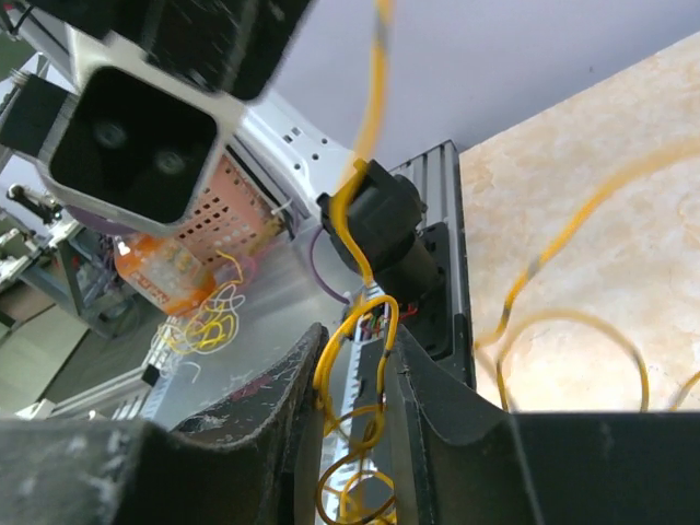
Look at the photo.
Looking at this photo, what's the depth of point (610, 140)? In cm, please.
49.6 centimetres
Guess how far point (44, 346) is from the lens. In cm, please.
427.2 centimetres
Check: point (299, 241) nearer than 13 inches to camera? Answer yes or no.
No
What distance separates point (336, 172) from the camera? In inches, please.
16.6 inches
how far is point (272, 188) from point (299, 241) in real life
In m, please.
0.112 metres
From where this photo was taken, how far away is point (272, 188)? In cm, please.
82.3 centimetres
